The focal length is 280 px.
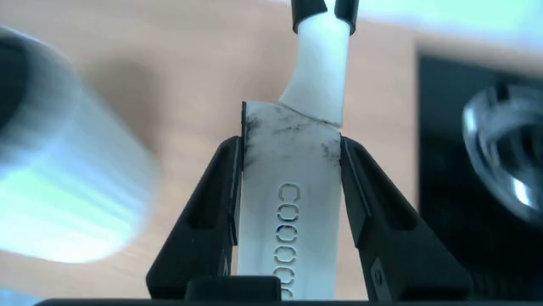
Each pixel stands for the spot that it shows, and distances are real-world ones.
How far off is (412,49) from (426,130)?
0.174 meters

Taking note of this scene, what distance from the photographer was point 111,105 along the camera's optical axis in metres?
0.464

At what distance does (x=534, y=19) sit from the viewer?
0.456m

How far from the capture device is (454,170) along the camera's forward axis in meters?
0.417

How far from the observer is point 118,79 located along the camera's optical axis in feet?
1.622

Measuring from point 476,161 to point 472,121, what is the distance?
0.233 ft

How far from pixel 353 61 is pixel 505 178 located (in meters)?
0.308

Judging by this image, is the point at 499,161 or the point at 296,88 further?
the point at 499,161

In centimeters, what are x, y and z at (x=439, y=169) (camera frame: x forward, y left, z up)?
(41.9, -26.0, -2.5)

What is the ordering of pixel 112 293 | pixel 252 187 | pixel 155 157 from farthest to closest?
pixel 155 157 → pixel 112 293 → pixel 252 187

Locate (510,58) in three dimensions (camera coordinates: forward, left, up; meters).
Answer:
(0.506, -0.448, 0.176)

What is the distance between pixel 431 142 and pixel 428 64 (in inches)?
6.52

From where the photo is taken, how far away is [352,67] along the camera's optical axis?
0.518 m

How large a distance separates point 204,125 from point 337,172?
353 millimetres

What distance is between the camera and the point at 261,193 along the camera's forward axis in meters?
0.124

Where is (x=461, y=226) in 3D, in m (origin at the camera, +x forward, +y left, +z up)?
(0.380, -0.267, -0.102)

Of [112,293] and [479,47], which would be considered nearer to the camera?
[112,293]

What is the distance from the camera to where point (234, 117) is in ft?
1.503

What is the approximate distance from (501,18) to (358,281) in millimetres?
499

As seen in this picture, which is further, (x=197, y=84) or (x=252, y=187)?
(x=197, y=84)

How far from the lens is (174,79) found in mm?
496

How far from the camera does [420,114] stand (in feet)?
1.537

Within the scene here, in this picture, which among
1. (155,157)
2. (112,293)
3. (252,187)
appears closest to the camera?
(252,187)
